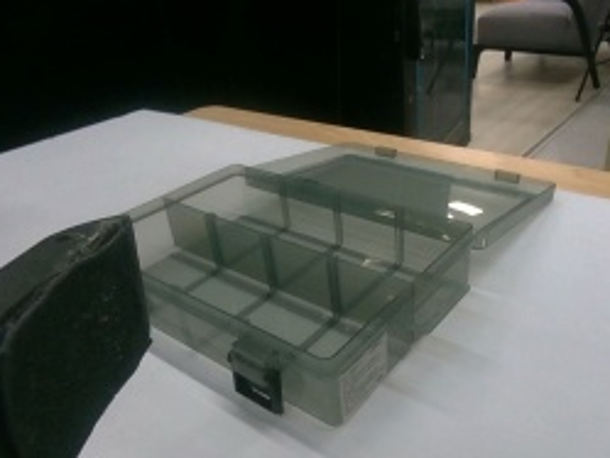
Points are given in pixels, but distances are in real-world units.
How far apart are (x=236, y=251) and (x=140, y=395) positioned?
0.344 ft

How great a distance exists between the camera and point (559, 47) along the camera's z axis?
2676 mm

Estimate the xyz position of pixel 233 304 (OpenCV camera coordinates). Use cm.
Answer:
(-4.0, 4.5, 31.8)

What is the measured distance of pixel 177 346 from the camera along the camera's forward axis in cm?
29.1

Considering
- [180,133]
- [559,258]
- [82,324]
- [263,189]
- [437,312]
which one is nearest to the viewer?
[82,324]

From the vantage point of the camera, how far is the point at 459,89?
1990mm

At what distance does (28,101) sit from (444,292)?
821 mm

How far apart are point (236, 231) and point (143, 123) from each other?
0.42m

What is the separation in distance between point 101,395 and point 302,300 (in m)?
0.23

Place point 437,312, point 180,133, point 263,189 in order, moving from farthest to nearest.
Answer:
1. point 180,133
2. point 263,189
3. point 437,312

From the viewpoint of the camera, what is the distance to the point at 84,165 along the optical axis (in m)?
0.58

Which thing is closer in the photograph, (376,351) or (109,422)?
(376,351)

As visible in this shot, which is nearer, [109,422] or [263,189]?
[109,422]

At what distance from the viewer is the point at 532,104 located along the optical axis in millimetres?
2814

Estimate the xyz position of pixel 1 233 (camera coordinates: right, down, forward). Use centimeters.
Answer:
(-23.6, 0.4, 44.7)

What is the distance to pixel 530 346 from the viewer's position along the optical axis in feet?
0.83

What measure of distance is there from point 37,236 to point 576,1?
9.074 ft

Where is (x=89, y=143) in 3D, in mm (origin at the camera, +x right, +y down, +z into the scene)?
(-245, -98, 648)

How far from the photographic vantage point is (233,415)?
243 millimetres

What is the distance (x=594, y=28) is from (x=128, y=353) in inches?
123.20

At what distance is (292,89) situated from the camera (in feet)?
4.41

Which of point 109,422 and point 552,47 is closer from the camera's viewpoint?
point 109,422

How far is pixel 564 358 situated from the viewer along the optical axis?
0.24 m
